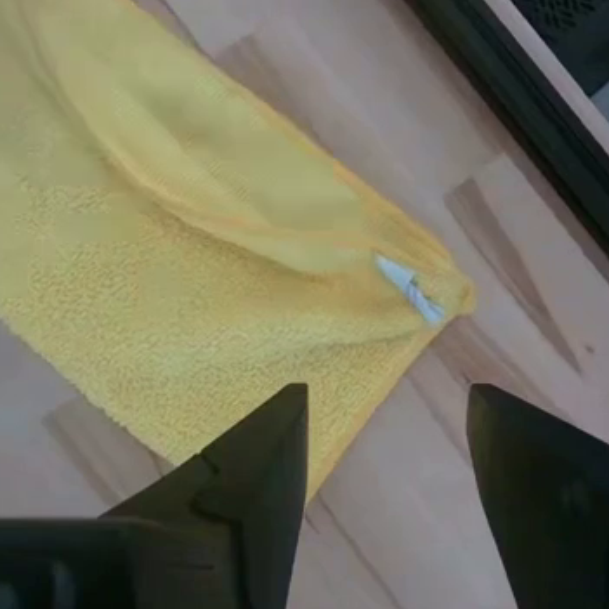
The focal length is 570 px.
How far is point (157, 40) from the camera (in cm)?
26.0
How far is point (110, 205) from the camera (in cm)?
24.8
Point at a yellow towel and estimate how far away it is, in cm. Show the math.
Position in the image: (177, 248)
Endpoints: (13, 329), (219, 71)
Size in pixels = √((219 - 13)² + (329 - 71)²) = 330 px
Physical size ≈ 14.7 cm
Depth = focal length × physical size / size in pixels = 570 × 14.7 / 330 = 25.4 cm
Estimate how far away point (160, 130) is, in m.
0.25
